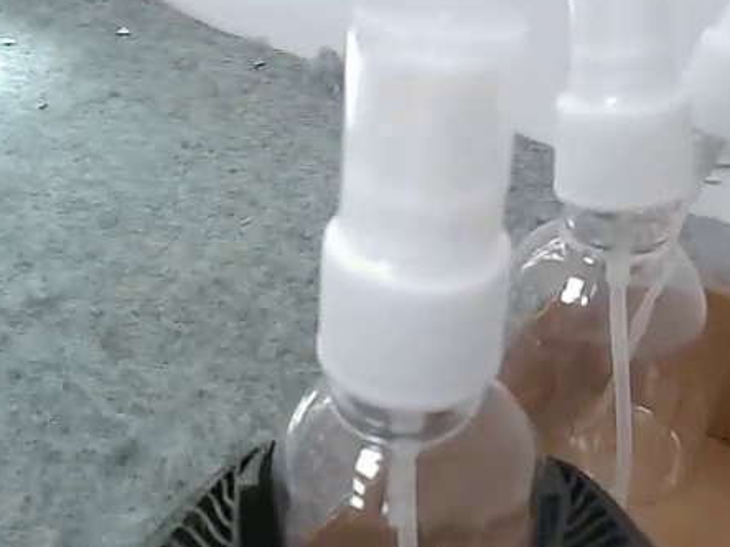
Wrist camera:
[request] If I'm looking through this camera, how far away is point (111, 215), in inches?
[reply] 15.6 in
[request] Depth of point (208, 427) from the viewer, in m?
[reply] 0.286 m
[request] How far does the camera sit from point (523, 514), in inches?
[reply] 4.4 in
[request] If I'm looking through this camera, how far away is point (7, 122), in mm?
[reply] 471 mm
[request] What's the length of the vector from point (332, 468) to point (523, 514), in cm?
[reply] 3.1 cm
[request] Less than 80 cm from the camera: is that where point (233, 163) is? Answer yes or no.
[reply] yes
